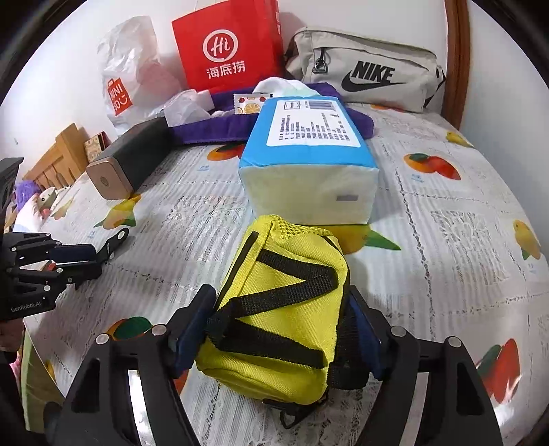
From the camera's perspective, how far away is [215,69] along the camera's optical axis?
36.1 centimetres

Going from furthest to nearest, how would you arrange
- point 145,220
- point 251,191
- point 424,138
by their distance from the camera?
point 424,138, point 145,220, point 251,191

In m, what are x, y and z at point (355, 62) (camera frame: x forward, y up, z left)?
(0.300, 0.343, -0.154)

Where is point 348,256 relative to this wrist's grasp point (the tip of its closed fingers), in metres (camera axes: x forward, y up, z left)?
(0.010, 0.021, -0.046)

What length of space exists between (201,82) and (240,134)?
30.9 centimetres

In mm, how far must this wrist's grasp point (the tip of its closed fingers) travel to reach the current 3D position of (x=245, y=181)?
73

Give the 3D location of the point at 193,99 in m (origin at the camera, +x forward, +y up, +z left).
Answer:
(0.323, 0.259, 0.166)

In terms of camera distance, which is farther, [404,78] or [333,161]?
[404,78]

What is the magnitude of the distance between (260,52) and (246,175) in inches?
15.81

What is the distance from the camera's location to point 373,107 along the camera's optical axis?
350 millimetres

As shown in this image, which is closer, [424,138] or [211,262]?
[211,262]

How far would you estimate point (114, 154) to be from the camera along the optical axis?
0.186m

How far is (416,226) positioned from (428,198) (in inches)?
1.85

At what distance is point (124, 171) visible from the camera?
0.202 meters

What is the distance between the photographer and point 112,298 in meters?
0.132

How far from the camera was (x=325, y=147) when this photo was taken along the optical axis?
0.126 metres

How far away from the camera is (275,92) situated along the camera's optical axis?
289mm

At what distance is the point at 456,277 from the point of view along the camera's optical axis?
0.112 m

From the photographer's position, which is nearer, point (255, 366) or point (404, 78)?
point (255, 366)

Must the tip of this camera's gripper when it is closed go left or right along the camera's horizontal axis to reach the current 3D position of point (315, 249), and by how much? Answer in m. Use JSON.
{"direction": "right", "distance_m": 0.019}

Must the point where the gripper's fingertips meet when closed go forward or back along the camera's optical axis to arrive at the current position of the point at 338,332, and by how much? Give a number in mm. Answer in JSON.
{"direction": "back", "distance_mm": 41}

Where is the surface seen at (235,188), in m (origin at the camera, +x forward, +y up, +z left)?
(0.201, 0.044, 0.043)

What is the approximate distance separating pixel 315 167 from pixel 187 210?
13.2 cm

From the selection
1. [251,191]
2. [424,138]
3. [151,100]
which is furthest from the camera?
[151,100]

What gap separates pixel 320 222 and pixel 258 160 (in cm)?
6.6

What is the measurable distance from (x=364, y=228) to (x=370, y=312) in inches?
3.28

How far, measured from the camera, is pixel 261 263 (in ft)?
0.379
